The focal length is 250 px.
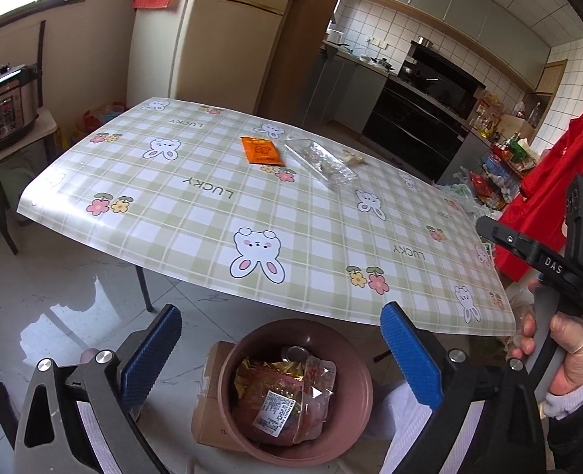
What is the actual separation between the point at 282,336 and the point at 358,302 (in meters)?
0.174

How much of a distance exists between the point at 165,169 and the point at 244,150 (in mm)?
193

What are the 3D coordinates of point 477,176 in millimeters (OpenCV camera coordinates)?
(1484, -470, 1511)

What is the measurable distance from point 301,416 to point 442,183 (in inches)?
94.67

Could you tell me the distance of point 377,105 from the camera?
2.027 metres

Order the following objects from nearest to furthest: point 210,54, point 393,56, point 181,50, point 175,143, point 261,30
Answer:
point 175,143 < point 181,50 < point 210,54 < point 261,30 < point 393,56

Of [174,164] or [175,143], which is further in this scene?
[175,143]

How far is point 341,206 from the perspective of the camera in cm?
50.0

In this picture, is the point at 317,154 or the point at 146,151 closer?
the point at 146,151

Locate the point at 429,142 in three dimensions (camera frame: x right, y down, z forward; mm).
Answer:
(1321, -887, 1960)

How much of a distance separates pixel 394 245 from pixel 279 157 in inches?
12.39

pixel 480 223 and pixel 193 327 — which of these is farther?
pixel 193 327

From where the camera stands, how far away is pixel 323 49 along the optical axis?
1.230 metres

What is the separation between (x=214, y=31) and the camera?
58.7 cm

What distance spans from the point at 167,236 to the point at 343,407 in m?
0.437

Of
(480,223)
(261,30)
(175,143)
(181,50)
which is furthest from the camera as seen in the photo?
(261,30)

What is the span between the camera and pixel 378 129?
2166mm

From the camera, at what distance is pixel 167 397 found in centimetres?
52.3

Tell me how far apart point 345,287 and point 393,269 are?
12.7cm

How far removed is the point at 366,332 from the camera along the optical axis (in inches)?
35.47

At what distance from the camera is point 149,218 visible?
0.325 metres

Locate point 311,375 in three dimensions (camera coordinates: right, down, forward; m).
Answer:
(0.039, 0.246, 0.392)

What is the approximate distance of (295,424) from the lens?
1.091 feet
